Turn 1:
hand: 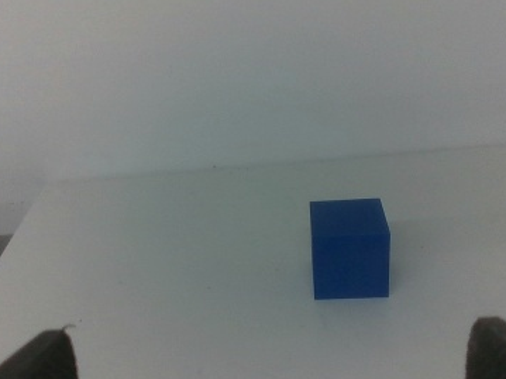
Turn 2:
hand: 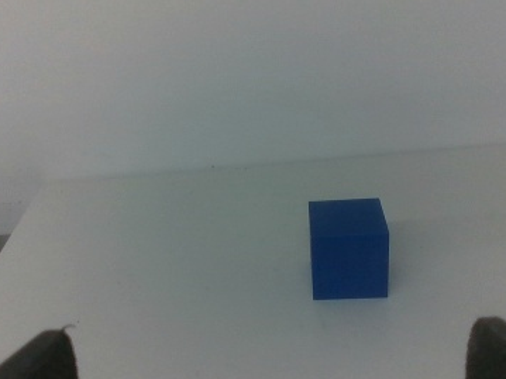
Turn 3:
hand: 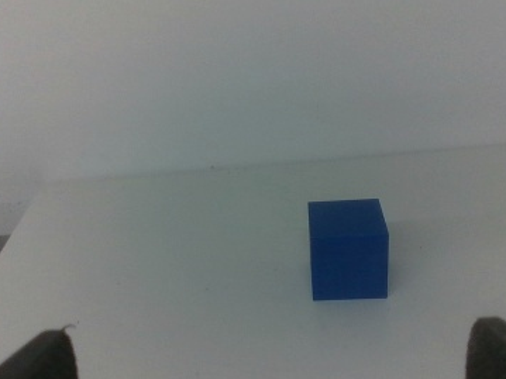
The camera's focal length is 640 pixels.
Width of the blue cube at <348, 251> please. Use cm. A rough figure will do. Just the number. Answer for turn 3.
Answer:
5
